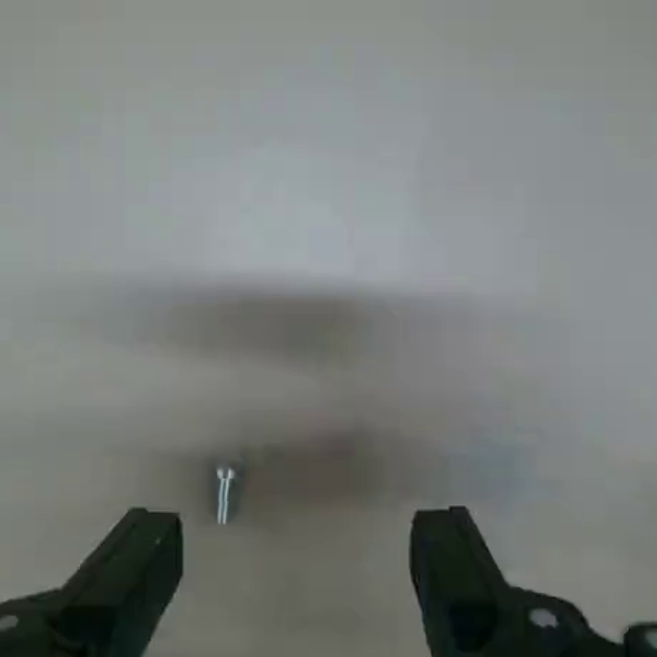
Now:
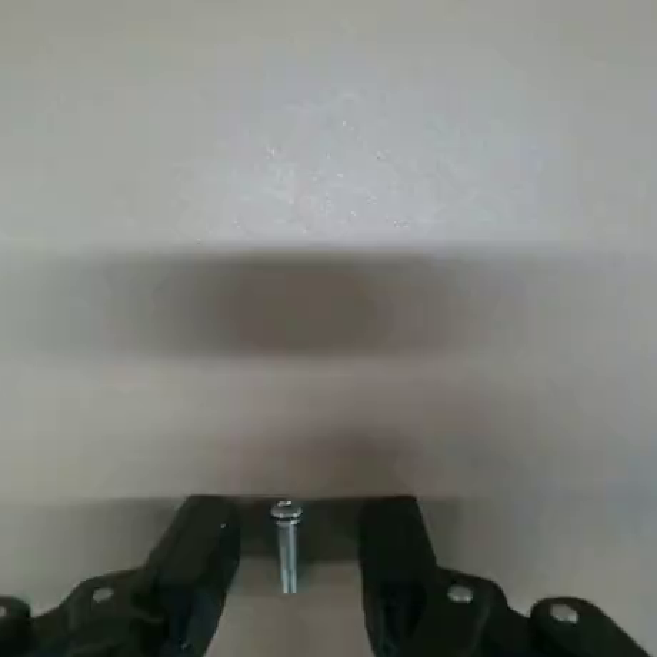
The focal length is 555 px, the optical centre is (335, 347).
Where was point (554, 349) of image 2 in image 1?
[396, 388]
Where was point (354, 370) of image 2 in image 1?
[277, 387]
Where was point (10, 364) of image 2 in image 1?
[67, 359]
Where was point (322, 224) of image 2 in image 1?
[268, 300]
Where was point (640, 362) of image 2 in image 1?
[445, 402]
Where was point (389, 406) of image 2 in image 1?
[295, 411]
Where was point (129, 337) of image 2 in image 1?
[144, 351]
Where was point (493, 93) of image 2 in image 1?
[374, 239]
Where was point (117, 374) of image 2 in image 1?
[133, 373]
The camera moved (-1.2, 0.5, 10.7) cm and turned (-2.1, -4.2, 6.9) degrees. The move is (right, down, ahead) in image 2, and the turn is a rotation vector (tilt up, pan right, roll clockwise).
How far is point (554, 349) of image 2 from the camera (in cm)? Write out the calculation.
Same point in image 1: (396, 388)
Lens distortion: small
Without the rotation = (396, 388) rotated by (2.1, 4.2, -6.9) degrees = (441, 358)
Disparity in x = 441 - 554 = -113 px
Pixels from centre = 441 - 335 = 106 px
Depth = (focal length * move right - pixels from centre * move ahead) / disparity = (555 * (-1.2) - 106 * 10.7) / (-113) = (-666 - 1134.2) / (-113) = -1800.2 / (-113) = 15.9 cm
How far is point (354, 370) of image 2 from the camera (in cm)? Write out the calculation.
Same point in image 1: (277, 387)
Lens distortion: small
Without the rotation = (277, 387) rotated by (2.1, 4.2, -6.9) degrees = (322, 371)
Disparity in x = 322 - 354 = -32 px
Pixels from centre = 322 - 335 = -13 px
Depth = (focal length * move right - pixels from centre * move ahead) / disparity = (555 * (-1.2) - (-13) * 10.7) / (-32) = (-666 - (-139.1)) / (-32) = -526.9 / (-32) = 16.5 cm
